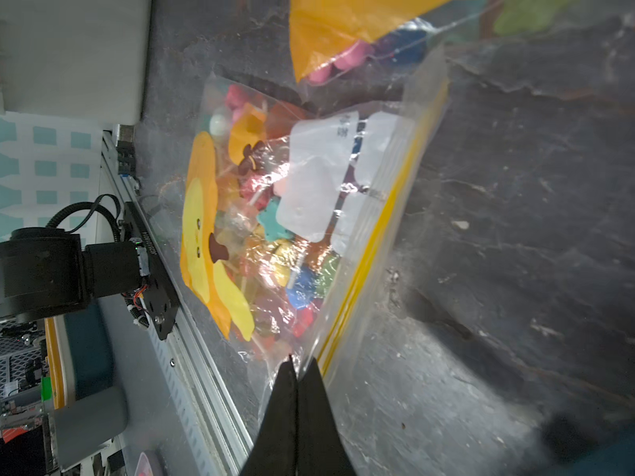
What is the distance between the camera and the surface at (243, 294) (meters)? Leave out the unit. 0.169
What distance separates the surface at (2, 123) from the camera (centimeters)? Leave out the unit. 38.2
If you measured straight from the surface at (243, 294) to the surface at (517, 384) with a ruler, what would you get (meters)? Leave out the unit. 0.137
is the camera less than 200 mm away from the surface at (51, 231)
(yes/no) No.
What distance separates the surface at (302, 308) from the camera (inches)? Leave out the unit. 6.1
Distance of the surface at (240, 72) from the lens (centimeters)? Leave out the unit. 19.1
